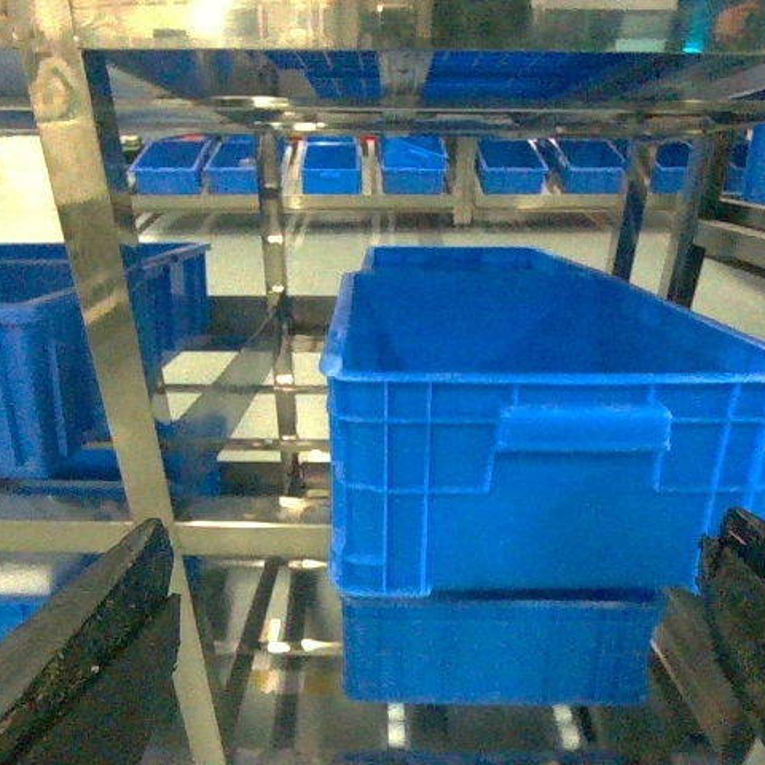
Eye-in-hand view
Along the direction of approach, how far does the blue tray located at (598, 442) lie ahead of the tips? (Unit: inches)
9.8

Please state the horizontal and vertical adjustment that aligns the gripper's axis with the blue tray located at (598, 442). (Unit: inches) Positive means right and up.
(4.8, -6.0)

